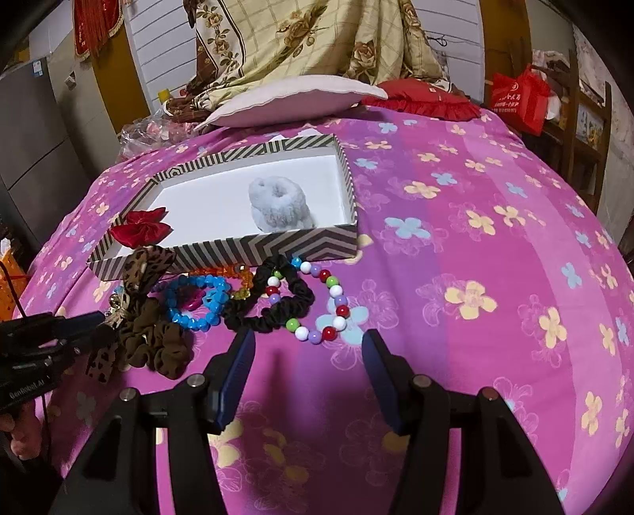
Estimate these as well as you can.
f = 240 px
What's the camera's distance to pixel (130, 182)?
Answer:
0.473 metres
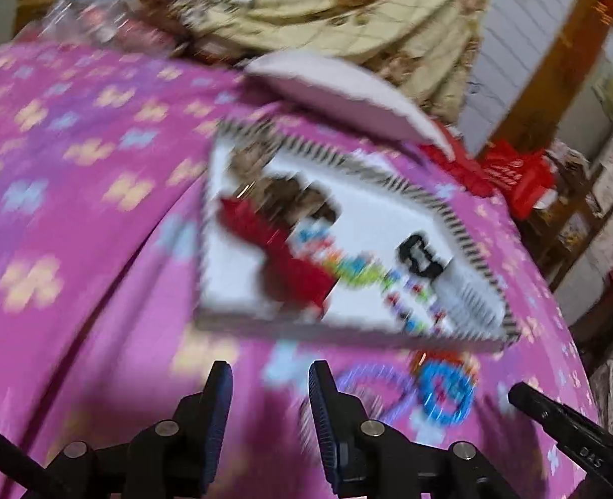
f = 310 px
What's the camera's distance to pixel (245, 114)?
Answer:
0.423 metres
